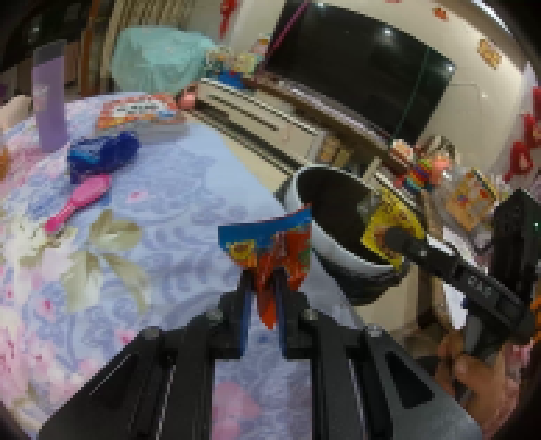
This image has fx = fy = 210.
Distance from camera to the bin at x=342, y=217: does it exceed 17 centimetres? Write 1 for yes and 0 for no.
1
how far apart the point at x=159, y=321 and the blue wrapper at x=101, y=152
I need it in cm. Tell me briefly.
About 20.6 centimetres, straight-line.
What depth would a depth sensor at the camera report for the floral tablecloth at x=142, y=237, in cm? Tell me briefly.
The camera is 17.5 centimetres from the floral tablecloth at x=142, y=237.
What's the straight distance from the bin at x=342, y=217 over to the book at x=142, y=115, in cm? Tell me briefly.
They're about 41.7 centimetres apart.
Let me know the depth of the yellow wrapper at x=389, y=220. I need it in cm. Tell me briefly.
It's roughly 15.6 centimetres from the lens.
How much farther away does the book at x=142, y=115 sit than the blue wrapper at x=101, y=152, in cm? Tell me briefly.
Roughly 9.7 centimetres.
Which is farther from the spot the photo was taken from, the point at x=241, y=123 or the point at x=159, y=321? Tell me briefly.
The point at x=241, y=123 is further.
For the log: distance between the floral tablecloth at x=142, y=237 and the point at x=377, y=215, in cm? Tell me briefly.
21.5 centimetres or so.
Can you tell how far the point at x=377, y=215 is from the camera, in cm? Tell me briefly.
Roughly 16.2 centimetres.
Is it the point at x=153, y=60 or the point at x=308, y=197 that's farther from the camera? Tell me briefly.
The point at x=153, y=60 is further.
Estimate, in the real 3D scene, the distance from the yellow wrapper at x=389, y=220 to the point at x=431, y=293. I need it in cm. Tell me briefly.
Somewhere around 33.2 centimetres.
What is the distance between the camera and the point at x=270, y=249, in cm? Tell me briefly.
Depth: 10.9 centimetres.
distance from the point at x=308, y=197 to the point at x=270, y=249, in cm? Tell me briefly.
approx 26.1 centimetres
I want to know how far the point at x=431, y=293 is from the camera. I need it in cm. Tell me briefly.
That's 31.1 centimetres.
